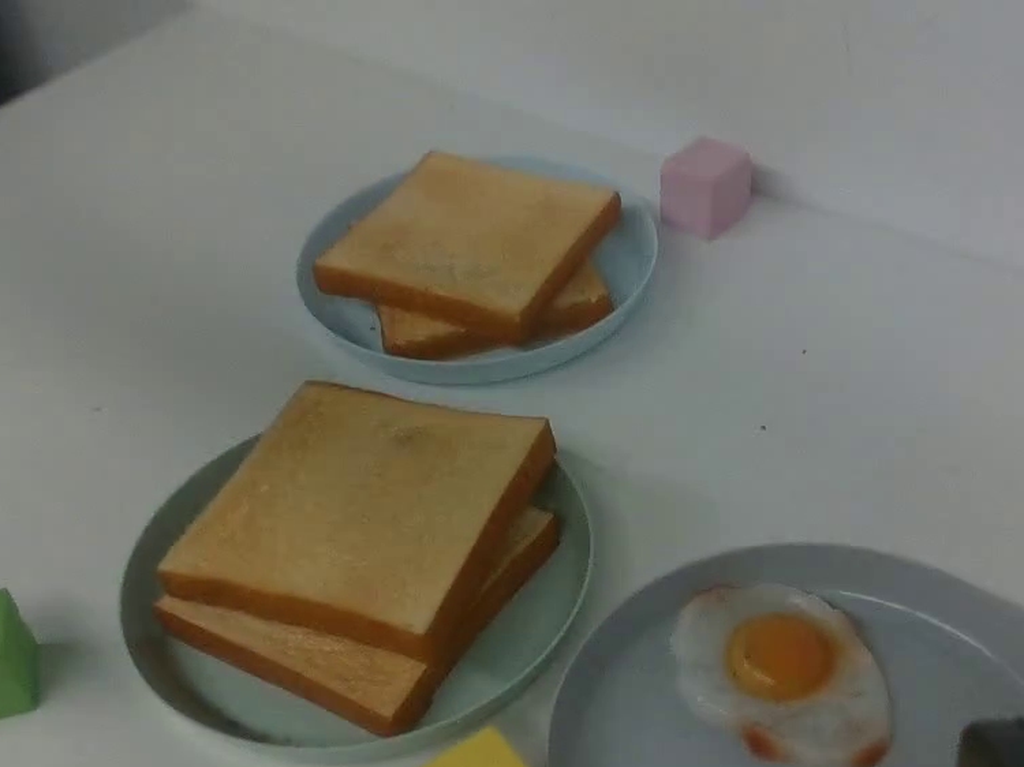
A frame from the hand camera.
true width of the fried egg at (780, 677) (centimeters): 7.3
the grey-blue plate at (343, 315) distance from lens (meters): 0.623
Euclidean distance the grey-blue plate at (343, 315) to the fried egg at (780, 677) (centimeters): 30.5
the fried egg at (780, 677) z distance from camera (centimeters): 44.0
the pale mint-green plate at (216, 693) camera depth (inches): 18.4
